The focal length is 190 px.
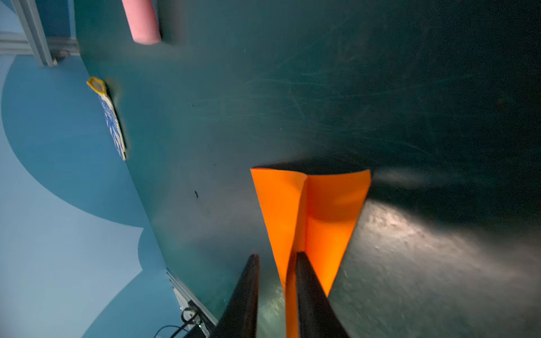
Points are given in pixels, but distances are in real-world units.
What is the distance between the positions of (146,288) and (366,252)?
0.809 m

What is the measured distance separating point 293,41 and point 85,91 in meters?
0.730

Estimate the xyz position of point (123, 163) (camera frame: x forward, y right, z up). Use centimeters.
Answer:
(60.6, -48.1, -2.1)

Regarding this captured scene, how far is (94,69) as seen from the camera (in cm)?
49.2

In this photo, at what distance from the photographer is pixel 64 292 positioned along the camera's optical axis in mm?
519

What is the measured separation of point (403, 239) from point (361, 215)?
2.1cm

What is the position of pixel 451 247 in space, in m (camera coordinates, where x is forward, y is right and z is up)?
(0.082, 0.078, -0.037)

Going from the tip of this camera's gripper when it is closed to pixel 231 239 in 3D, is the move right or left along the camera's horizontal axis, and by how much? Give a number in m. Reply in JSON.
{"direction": "left", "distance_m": 0.050}

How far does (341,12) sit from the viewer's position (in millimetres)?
83

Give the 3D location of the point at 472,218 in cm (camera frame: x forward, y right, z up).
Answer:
(7.4, 7.9, -2.3)

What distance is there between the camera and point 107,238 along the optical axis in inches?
22.82

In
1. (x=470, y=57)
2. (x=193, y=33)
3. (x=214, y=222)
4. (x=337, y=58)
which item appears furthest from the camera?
(x=214, y=222)

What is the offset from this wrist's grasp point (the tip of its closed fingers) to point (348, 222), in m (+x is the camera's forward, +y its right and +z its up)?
(0.015, 0.045, 0.015)

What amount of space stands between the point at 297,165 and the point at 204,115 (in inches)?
4.36

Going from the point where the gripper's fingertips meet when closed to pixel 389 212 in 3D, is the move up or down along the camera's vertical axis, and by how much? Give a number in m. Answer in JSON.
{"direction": "up", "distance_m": 0.024}

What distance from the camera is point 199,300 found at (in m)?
0.461

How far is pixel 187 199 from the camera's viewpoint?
0.974ft

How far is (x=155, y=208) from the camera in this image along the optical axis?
49.5 centimetres

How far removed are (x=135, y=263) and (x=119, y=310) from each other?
129mm

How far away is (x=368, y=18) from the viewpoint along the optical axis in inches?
3.04

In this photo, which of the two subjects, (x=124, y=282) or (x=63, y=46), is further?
(x=124, y=282)

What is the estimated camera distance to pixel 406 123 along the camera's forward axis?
0.261 feet

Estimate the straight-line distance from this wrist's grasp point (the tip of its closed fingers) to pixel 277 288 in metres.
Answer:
0.124

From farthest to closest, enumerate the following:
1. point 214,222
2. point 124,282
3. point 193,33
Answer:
point 124,282
point 214,222
point 193,33

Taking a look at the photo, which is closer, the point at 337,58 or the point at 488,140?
the point at 488,140

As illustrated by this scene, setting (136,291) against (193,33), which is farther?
(136,291)

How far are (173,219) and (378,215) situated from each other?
41.5 cm
